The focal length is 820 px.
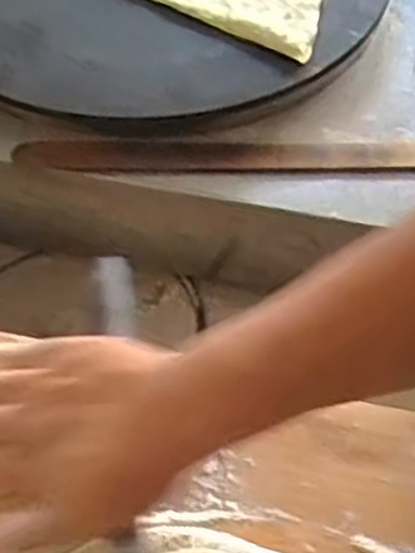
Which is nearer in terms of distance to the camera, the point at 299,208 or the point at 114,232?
the point at 299,208

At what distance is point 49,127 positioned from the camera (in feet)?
2.525

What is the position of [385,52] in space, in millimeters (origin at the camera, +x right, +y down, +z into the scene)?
(187, -236, 842)

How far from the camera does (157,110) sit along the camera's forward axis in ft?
2.477

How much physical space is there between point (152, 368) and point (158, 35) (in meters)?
0.487

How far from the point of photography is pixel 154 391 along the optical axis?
1.275 ft

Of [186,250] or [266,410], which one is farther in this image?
[186,250]

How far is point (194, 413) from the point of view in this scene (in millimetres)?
382

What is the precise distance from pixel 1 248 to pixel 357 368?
629 mm

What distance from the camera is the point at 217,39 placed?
80.1 centimetres

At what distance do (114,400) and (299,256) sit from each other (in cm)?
40.1

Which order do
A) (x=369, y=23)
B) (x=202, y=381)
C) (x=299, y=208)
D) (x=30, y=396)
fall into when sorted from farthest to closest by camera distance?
(x=369, y=23)
(x=299, y=208)
(x=30, y=396)
(x=202, y=381)

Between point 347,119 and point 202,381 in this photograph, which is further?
point 347,119

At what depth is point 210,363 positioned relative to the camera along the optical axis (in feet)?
1.257

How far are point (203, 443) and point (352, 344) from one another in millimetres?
84

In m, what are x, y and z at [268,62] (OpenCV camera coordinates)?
(0.059, -0.206, 0.780)

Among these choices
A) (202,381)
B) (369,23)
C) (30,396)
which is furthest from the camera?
(369,23)

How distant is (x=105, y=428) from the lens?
1.305 ft

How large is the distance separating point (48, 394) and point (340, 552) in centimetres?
17.2

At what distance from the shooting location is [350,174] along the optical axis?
73.8 centimetres

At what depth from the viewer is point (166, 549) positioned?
42.9cm

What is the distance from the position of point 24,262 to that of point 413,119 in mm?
433

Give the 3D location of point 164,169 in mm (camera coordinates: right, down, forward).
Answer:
(-38, -97, 753)
